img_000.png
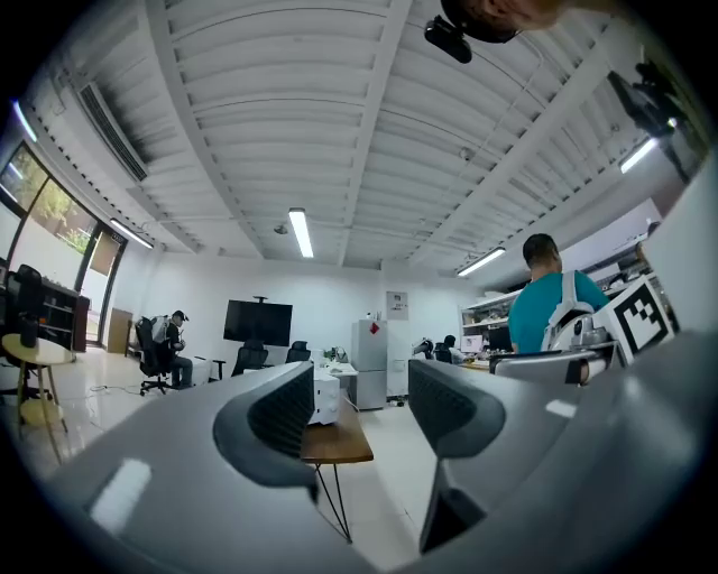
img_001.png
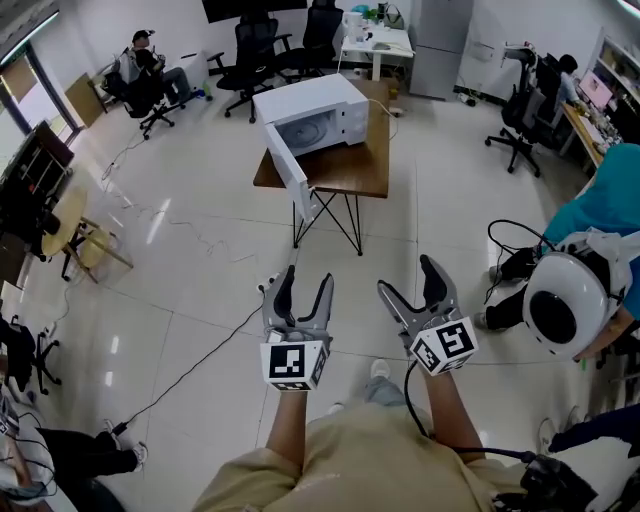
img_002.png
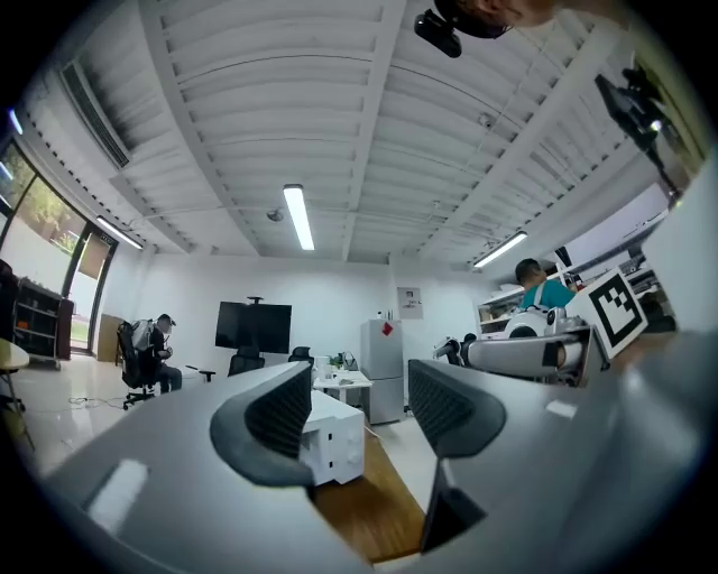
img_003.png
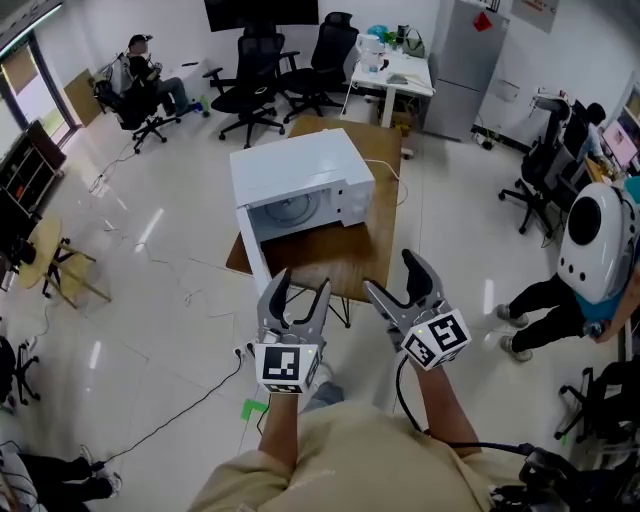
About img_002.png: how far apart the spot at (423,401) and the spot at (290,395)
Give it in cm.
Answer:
6.6 cm
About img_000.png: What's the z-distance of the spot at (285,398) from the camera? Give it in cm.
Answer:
6.1 cm
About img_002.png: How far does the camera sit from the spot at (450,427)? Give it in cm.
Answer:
5.3 cm
